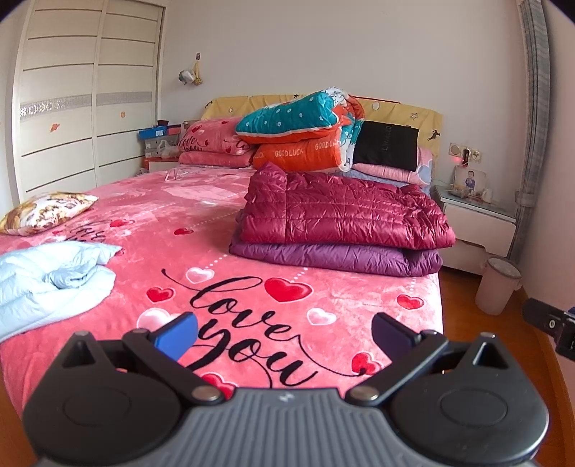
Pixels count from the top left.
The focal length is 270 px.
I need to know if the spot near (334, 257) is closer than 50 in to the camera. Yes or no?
Yes.
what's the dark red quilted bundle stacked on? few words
a folded purple quilted item
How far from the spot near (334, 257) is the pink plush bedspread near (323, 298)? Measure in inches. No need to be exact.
Estimated: 4 in.
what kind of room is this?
It's a bedroom with a large bed and a tall white wardrobe.
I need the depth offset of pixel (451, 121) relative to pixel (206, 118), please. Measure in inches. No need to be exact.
-25 in.
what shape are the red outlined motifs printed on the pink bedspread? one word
Heart
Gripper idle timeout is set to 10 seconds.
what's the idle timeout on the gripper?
The gripper idle timeout is 10 seconds.
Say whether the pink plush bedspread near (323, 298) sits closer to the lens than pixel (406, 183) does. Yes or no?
Yes.
